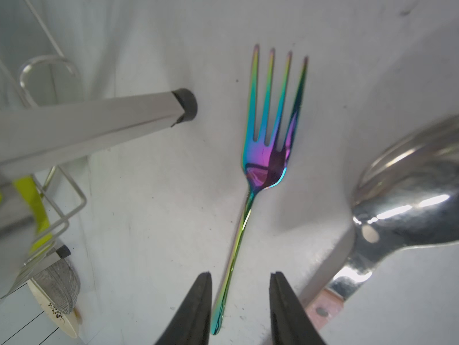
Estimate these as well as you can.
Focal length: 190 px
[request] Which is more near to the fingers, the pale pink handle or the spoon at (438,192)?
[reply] the pale pink handle
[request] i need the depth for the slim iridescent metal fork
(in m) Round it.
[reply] about 0.10 m
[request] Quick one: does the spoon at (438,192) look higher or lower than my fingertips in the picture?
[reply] higher
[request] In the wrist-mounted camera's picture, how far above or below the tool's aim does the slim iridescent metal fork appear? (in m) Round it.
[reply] 0.05 m up
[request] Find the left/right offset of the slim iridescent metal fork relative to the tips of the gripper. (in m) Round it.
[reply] 0.01 m right
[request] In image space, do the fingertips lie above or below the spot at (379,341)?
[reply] above
